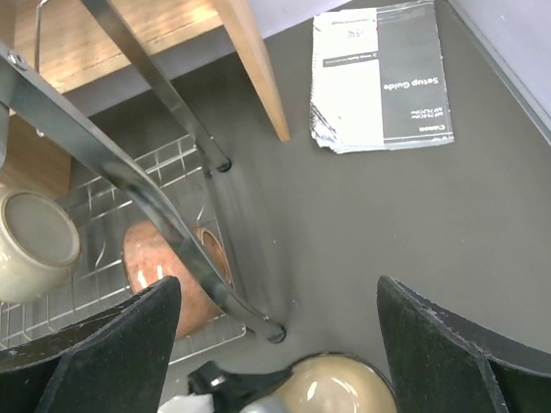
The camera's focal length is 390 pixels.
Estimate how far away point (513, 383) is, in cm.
6.1
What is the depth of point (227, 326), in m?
0.467
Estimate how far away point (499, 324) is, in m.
0.386
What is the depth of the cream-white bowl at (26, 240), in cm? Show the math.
Actual size ≈ 13.1 cm
Edges: (26, 191), (26, 301)
Size in pixels = 301 - 191 = 110 px
Distance = focal length * actual size / size in pixels = 390 * 13.1 / 110 = 46.4 cm
